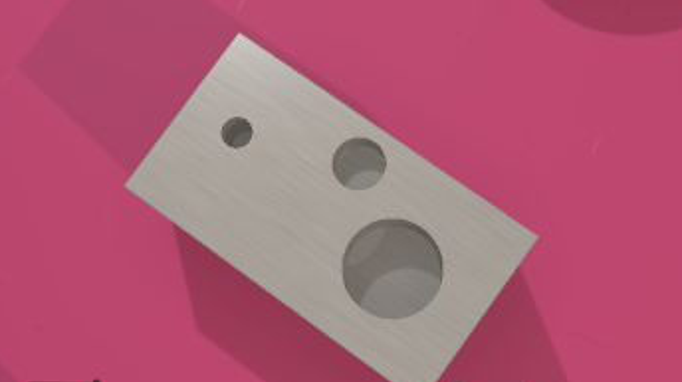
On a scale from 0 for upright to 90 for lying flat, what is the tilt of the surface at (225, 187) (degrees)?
90
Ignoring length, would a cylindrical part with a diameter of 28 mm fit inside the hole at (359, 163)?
No
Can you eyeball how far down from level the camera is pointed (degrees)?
79
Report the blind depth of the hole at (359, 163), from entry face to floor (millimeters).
12
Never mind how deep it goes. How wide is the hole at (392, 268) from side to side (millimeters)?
35
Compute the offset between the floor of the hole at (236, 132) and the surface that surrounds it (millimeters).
21
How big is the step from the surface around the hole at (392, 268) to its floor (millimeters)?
19
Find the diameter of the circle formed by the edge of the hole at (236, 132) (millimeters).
11
